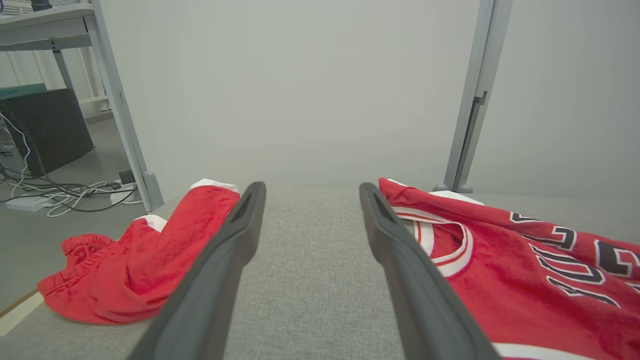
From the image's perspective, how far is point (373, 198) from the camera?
0.307 ft

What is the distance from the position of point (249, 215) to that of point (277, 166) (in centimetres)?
68.2

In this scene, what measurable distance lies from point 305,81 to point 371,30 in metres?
0.20

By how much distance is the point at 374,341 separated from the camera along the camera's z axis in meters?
0.20

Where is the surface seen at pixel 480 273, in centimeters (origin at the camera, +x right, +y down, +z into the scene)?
(16.3, 10.2, 24.2)

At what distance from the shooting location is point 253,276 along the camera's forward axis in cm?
26.1

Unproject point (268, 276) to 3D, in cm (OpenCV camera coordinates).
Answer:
(-5.4, 11.1, 25.8)

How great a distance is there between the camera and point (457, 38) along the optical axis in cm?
55.4

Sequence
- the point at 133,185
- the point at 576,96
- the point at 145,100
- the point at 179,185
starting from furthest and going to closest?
the point at 133,185
the point at 179,185
the point at 145,100
the point at 576,96

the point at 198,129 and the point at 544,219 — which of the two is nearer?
the point at 544,219

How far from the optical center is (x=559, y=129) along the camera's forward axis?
0.60m

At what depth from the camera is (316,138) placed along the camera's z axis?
70.2 cm

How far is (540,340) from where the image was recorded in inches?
7.23

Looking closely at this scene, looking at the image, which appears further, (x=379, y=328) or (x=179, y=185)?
(x=179, y=185)

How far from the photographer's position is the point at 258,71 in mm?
646

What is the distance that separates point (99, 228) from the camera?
2.981 ft

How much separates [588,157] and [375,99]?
591 millimetres

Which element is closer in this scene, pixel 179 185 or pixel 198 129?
pixel 198 129

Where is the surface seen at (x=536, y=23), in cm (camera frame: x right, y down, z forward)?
(48.6, -33.3, 52.0)

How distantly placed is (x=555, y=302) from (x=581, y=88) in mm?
637

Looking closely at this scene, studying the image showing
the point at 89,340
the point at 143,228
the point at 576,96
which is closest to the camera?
the point at 89,340

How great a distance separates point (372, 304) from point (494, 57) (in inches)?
24.91

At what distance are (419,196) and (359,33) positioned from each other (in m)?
0.45
